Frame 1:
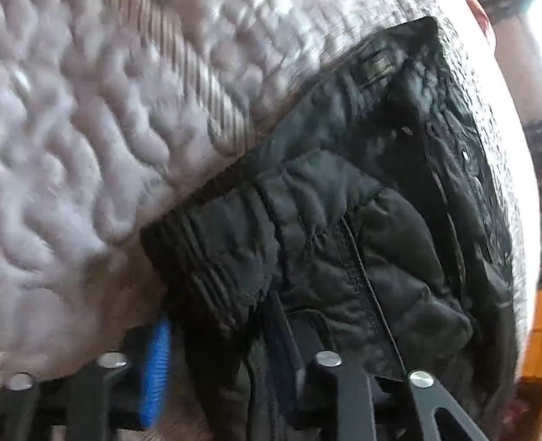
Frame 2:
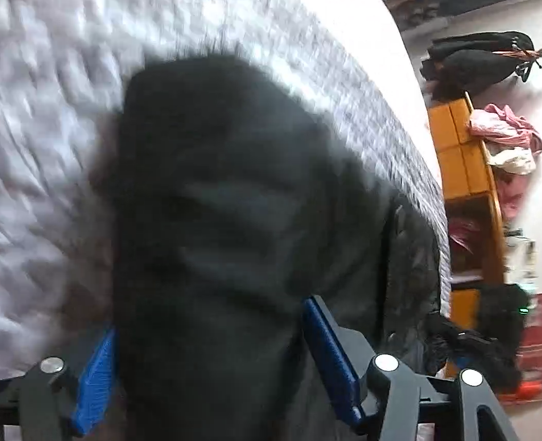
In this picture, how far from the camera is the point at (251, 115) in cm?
12.7 centimeters

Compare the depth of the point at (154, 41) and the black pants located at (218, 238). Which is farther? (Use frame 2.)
the point at (154, 41)

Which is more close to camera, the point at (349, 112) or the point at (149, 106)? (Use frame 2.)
the point at (149, 106)

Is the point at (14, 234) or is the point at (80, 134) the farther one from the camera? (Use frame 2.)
the point at (80, 134)

